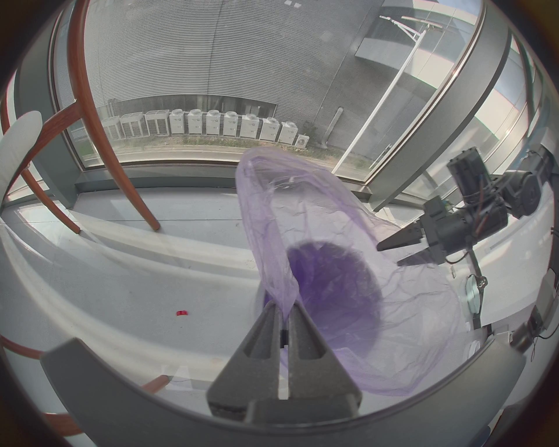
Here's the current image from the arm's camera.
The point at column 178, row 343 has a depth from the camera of 25.9 centimetres.
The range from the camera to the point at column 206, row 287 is 35.5 centimetres.
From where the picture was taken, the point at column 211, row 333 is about 29.9 centimetres away.
